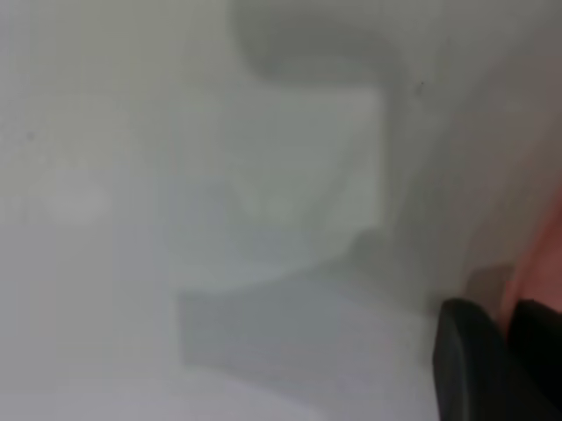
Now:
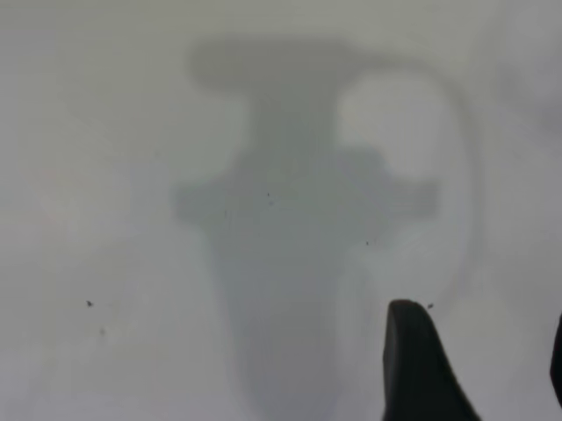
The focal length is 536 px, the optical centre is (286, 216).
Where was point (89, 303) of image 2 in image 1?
out of view
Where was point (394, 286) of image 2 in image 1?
out of view
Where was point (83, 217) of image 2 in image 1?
[90, 349]
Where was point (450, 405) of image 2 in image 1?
on the gripper
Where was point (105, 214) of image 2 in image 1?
[136, 360]
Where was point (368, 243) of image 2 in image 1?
out of view
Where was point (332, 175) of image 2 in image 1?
out of view
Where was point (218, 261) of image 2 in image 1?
out of view
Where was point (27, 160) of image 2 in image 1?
[11, 202]
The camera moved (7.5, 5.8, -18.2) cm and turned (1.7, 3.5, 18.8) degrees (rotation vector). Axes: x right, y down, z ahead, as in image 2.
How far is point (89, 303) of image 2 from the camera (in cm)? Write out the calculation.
In image 1: out of view, so can't triangulate
Estimated depth ≈ 34.1 cm
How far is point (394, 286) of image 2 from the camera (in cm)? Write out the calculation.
In image 1: out of view, so can't triangulate
Estimated depth ≈ 33.9 cm
